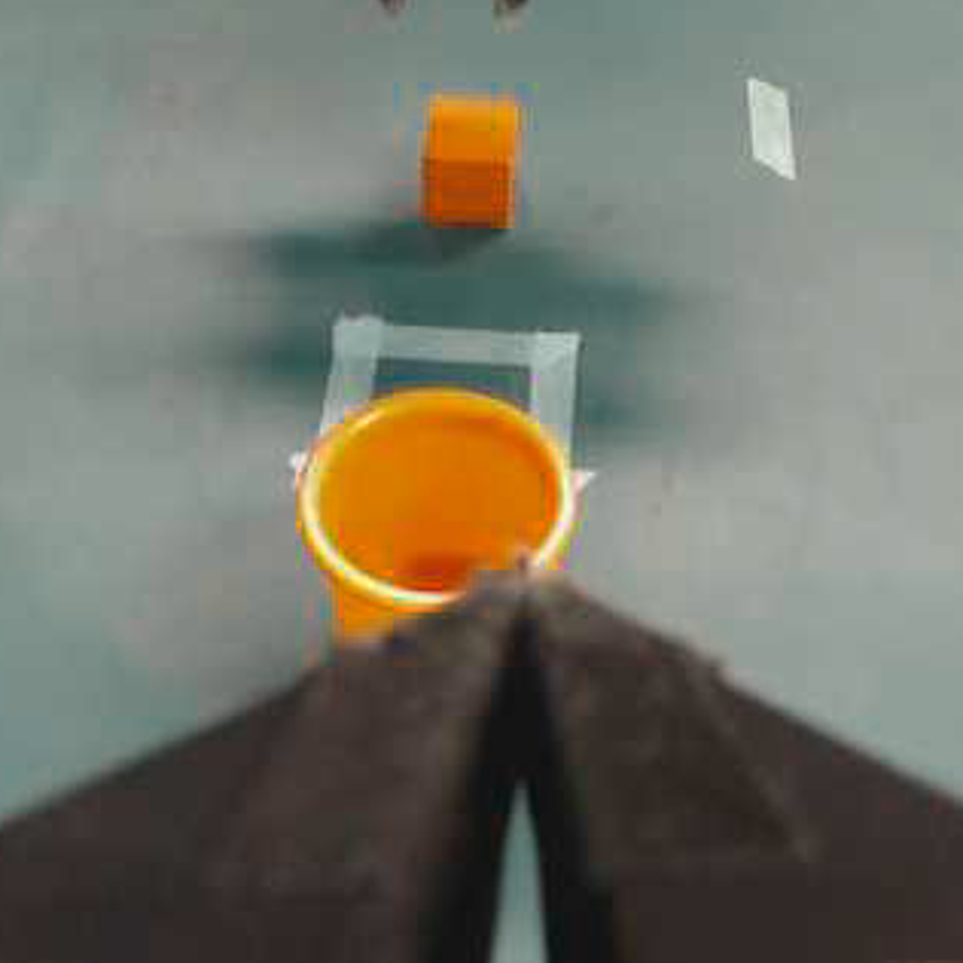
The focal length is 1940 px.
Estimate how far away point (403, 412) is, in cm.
44.3
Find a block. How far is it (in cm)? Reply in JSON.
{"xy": [470, 159], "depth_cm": 56.5}
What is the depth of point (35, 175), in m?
0.591
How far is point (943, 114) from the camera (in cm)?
62.8
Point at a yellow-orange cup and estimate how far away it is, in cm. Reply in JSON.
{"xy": [434, 495], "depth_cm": 45.8}
